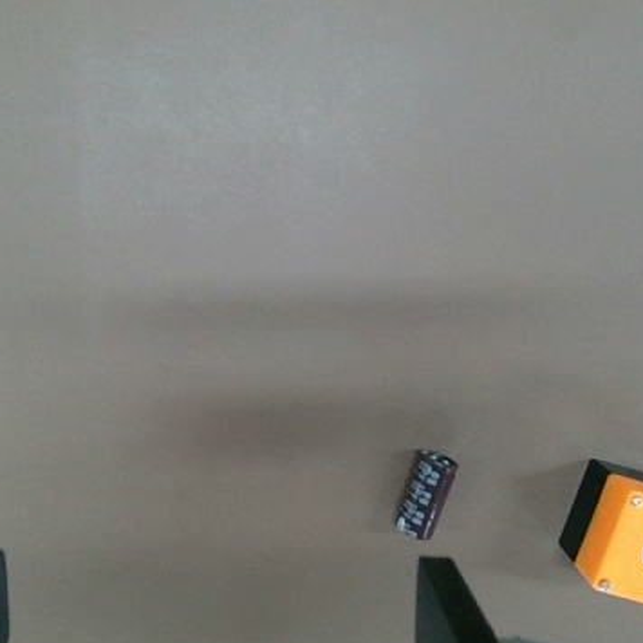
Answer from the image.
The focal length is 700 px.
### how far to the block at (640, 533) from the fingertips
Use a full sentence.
The distance separating the block at (640, 533) from the fingertips is 43.3 centimeters.

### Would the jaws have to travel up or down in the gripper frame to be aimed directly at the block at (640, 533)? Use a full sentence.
To aim directly at the block at (640, 533), the end effector must shift, in its own frame, down.

